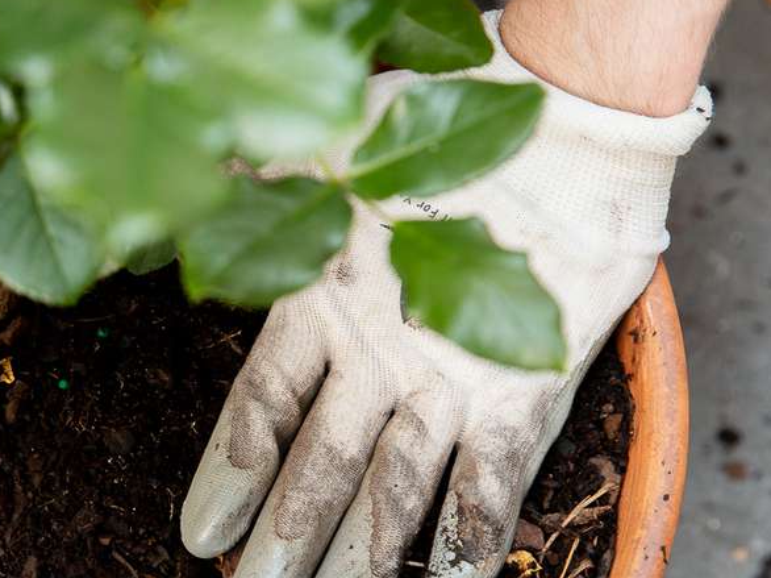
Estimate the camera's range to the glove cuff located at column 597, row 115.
795 mm
